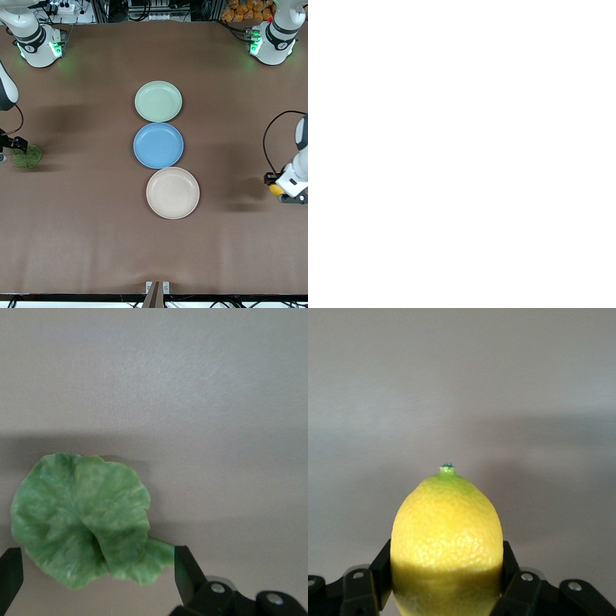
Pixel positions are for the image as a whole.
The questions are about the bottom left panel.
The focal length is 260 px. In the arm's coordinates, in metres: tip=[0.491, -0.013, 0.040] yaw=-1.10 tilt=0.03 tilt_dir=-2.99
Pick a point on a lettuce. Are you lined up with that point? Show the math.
Lettuce: at (82, 519)
Where the gripper would land: (101, 528)
Gap right in the picture ≈ -0.015 m
Gap up in the picture ≈ 0.006 m
Picture right, in the arm's axes = (cos(yaw), sin(yaw)) = (cos(-1.10), sin(-1.10)) = (0.454, -0.891)
Picture up, in the arm's axes = (-sin(yaw), cos(yaw)) = (0.891, 0.454)
Move = gap right * picture right + gap up * picture up = -0.015 * (0.454, -0.891) + 0.006 * (0.891, 0.454) = (-0.001, 0.016) m
Target = tip + move = (0.491, -0.013) + (-0.001, 0.016) = (0.490, 0.003) m
Length of the move = sqrt((-0.001)^2 + 0.016^2) = 0.016 m
Lined up (within 0.02 m)? 0.016 < 0.02, so yes
